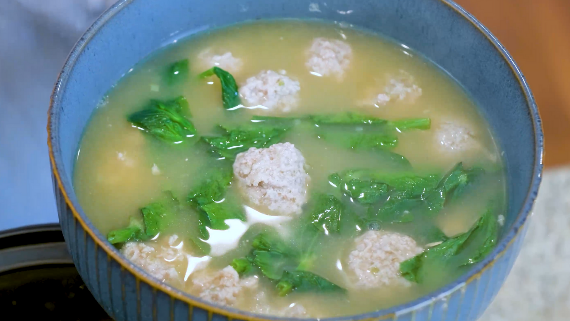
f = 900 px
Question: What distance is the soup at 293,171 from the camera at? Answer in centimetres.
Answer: 37 centimetres

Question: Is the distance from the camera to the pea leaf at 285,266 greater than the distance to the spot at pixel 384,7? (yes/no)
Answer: no

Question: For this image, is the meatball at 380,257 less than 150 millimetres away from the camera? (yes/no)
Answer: no

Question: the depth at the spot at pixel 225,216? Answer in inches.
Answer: 14 inches

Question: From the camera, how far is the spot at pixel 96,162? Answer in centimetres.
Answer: 38 centimetres

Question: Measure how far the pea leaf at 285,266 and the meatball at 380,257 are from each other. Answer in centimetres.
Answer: 4 centimetres

